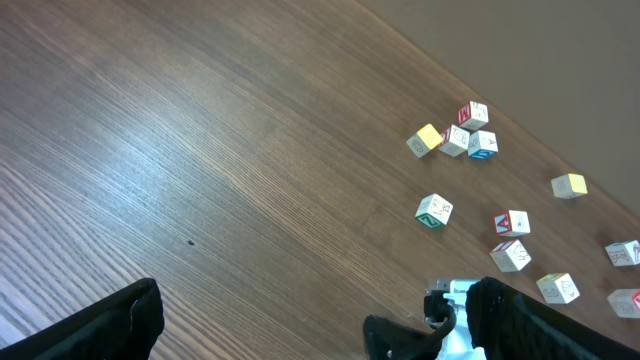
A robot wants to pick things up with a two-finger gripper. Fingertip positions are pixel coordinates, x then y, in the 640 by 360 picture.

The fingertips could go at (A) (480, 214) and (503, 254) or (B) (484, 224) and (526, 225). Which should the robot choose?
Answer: B

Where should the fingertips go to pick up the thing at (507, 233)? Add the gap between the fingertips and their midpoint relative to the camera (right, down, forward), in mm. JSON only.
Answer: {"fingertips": [[494, 206], [517, 245]], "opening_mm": 61, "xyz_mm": [261, 63, 453]}

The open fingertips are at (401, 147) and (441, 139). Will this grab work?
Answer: No

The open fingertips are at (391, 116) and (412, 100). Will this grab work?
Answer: No

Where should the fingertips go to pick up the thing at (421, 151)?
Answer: [[405, 124], [438, 162]]

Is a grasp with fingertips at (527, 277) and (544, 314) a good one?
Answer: No

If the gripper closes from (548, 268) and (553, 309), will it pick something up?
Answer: Yes

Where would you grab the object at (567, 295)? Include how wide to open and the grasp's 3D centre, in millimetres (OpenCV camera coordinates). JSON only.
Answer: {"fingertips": [[541, 261], [562, 317]], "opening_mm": 74, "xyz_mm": [316, 147, 438]}

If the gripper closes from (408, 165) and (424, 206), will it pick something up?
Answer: No

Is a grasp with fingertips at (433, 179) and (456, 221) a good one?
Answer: No

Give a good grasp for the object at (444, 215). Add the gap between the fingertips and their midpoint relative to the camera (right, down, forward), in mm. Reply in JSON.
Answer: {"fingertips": [[416, 192], [441, 235]], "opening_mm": 64, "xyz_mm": [143, 43, 425]}

